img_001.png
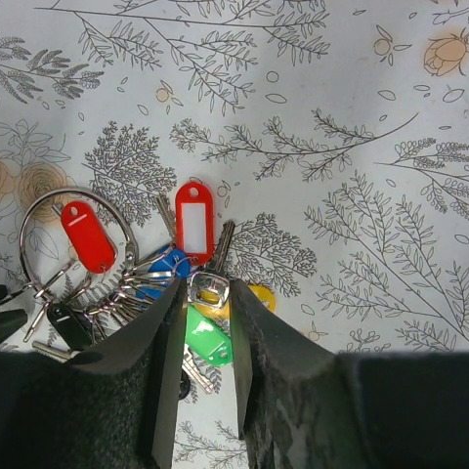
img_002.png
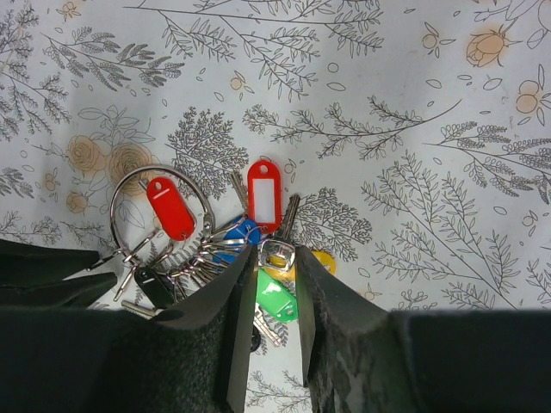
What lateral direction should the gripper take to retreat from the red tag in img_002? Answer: right
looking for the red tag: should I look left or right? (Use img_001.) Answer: left
